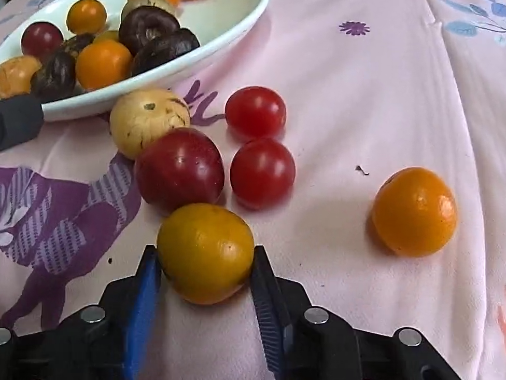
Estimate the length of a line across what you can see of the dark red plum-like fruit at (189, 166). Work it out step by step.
Actual size ≈ 3.7 cm
Edges: (136, 175), (223, 162)
Apparent size = √((223 - 136)² + (175 - 162)²) = 88 px
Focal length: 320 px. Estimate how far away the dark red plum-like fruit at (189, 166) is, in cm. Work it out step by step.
Distance from the camera = focal length · actual size / apparent size = 320 · 3.7 / 88 = 13.5 cm
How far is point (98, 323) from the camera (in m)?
0.075
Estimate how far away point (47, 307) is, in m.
0.132
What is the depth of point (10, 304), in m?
0.134
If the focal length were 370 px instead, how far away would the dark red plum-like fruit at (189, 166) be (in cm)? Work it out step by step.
Distance from the camera = focal length · actual size / apparent size = 370 · 3.7 / 88 = 15.6 cm
